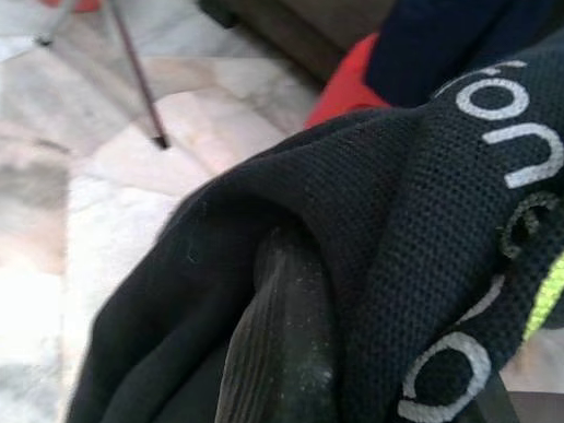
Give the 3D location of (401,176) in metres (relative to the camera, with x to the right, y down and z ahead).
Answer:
(0.017, -0.005, 0.062)

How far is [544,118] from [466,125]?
10mm

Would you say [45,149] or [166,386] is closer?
[166,386]

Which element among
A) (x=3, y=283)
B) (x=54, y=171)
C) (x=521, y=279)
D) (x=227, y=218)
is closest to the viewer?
(x=521, y=279)

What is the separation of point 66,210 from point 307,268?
93.3 cm

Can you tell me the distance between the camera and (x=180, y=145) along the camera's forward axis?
3.497ft

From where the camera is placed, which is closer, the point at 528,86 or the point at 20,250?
the point at 528,86

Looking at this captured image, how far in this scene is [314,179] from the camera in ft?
0.236

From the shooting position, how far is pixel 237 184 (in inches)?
3.59

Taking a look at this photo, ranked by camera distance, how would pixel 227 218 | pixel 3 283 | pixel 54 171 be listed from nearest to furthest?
pixel 227 218 → pixel 3 283 → pixel 54 171

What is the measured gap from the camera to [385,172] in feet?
0.215

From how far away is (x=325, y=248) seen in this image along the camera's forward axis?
65mm

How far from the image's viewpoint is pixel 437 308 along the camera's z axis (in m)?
0.054

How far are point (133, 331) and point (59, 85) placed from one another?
1.093 m

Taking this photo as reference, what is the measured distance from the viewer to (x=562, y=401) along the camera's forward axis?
287 mm

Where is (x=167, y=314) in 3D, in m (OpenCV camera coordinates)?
(-0.030, 0.027, 0.119)

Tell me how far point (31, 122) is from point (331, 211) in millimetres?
1080

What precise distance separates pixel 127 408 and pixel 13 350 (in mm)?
760

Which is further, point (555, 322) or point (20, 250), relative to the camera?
point (20, 250)

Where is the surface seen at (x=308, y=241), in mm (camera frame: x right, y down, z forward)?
(4, 5, 71)

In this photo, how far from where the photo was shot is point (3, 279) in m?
0.795

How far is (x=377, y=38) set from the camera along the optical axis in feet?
2.318
